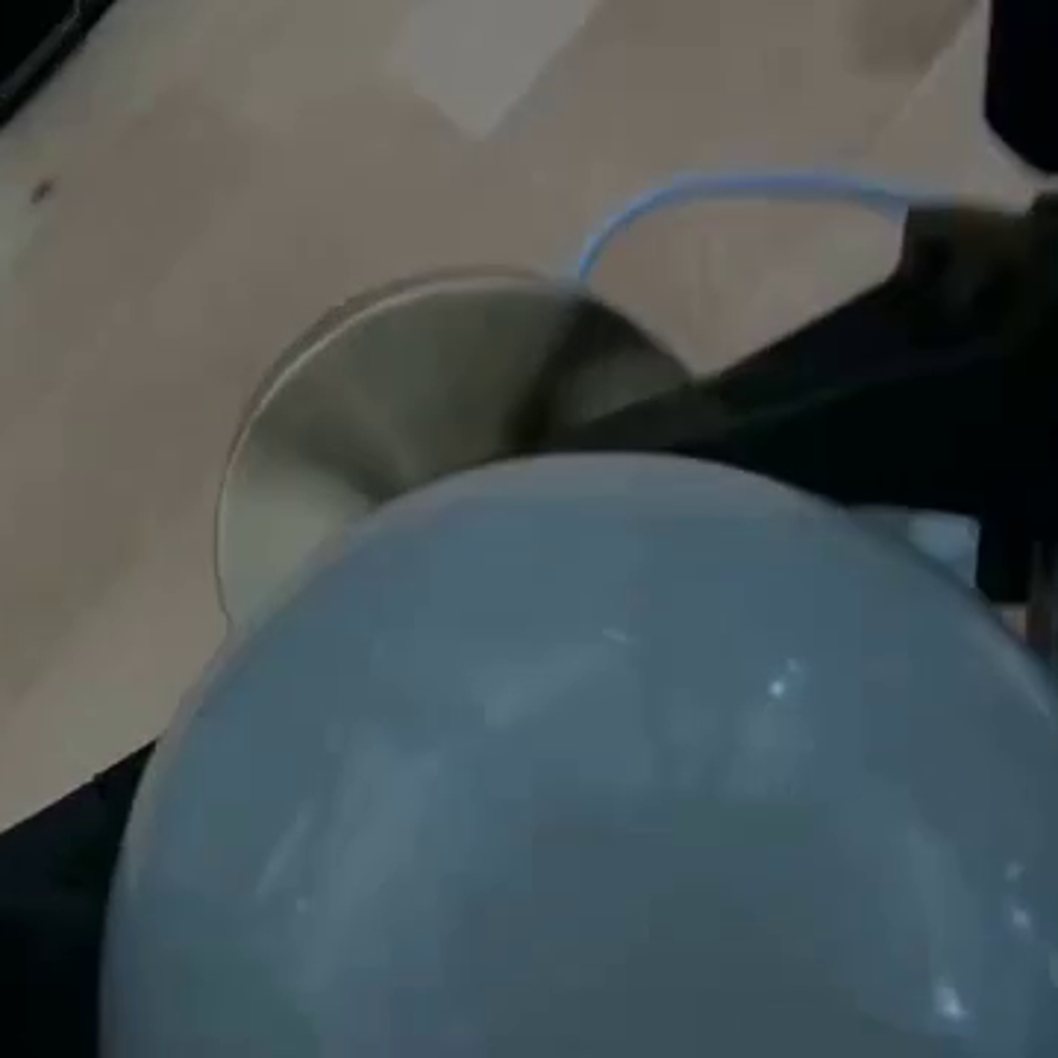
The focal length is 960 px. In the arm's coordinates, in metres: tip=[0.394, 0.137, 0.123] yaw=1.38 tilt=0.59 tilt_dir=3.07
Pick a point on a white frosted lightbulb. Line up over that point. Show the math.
White frosted lightbulb: pixel (645, 768)
Spot straight below the gripper: (536, 694)
Gap right in the image ≈ 0.005 m
Gap up in the image ≈ -0.007 m
Image right, in the arm's axes = (cos(yaw), sin(yaw)) = (cos(1.38), sin(1.38)) = (0.190, 0.982)
Image up, in the arm's axes = (-sin(yaw), cos(yaw)) = (-0.982, 0.190)
Move = gap right × image right + gap up × image up = 0.005 × (0.190, 0.982) + (-0.007) × (-0.982, 0.190) = (0.008, 0.004) m
Target = tip + move = (0.394, 0.137) + (0.008, 0.004) = (0.402, 0.141) m
Length of the move = √(0.008² + 0.004²) = 0.009 m
Lined up before the move (within 0.02 m)? 0.009 < 0.02, so yes
